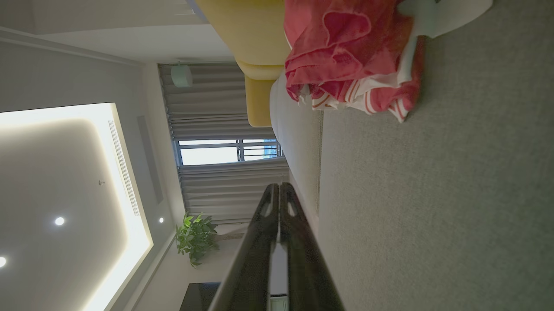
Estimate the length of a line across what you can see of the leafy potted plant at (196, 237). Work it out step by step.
Physical size: about 73.2 cm
Edges: (195, 218), (198, 264)
Size in the image = sqrt((198 - 195)^2 + (264 - 218)^2) = 46 px
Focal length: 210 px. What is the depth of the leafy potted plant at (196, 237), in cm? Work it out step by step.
Distance from the camera = focal length * physical size / size in the image = 210 * 73.2 / 46 = 334.2 cm
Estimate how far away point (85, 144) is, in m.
2.308
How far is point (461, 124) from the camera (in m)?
0.118
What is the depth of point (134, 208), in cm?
304.3
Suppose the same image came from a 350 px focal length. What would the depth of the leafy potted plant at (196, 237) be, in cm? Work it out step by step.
Distance from the camera = focal length * physical size / size in the image = 350 * 73.2 / 46 = 557.0 cm
